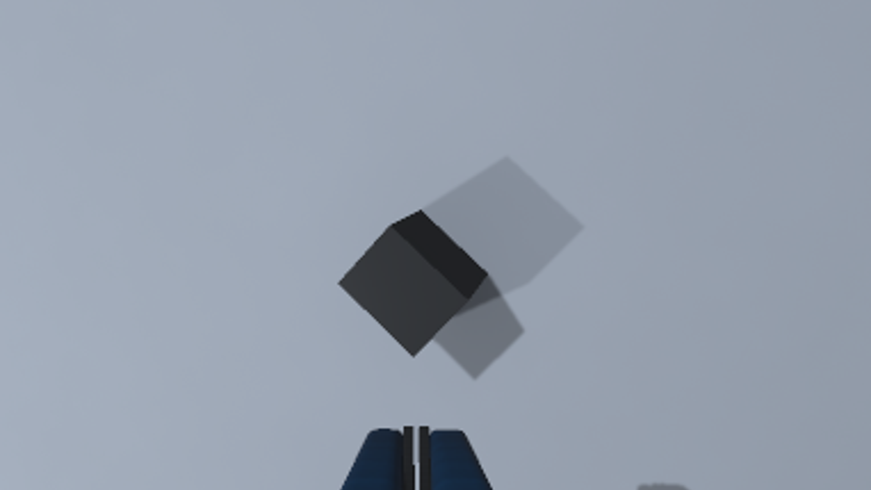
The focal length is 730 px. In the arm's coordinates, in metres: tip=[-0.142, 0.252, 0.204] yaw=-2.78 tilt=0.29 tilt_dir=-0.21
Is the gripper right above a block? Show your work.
Block: at (413, 281)
Spot straight below the gripper: (514, 274)
Error right in the image ≈ -0.023 m
Error up in the image ≈ 0.004 m
Image right, in the arm's axes = (cos(yaw), sin(yaw)) = (cos(-2.78), sin(-2.78)) = (-0.935, -0.354)
Image up, in the arm's axes = (-sin(yaw), cos(yaw)) = (0.354, -0.935)
Move = error right × image right + error up × image up = -0.023 × (-0.935, -0.354) + 0.004 × (0.354, -0.935) = (0.023, 0.004) m
Target = tip + move = (-0.142, 0.252) + (0.023, 0.004) = (-0.119, 0.256) m
Distance to move = √(0.023² + 0.004²) = 0.023 m
Lined up (within 0.02 m)? 0.023 ≥ 0.02, so no
